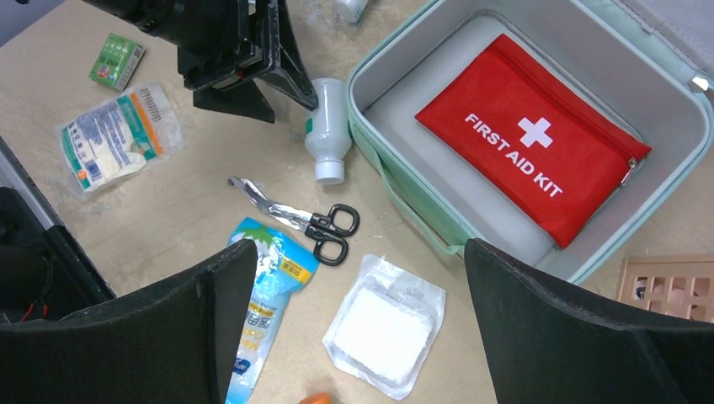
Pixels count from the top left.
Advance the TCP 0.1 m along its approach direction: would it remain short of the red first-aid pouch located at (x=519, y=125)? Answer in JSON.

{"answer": true}

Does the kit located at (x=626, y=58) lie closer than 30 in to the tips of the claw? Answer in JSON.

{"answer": true}

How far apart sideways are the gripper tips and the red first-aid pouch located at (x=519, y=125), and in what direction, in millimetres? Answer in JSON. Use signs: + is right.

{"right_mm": 156}

